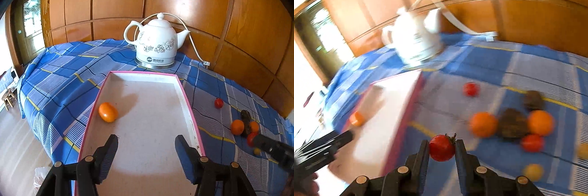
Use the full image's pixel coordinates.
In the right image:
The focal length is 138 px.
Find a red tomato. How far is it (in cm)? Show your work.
Location: (441, 148)
Opposite edges: (442, 134), (442, 161)
Apparent size = 161 - 134 = 27 px
Physical size ≈ 2.4 cm
Depth = focal length · physical size / apparent size = 138 · 2.4 / 27 = 12.3 cm
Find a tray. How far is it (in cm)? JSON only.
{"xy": [409, 116], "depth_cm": 26.8}
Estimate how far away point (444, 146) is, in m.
0.113
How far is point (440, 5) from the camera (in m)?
0.424
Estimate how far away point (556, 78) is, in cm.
22.5
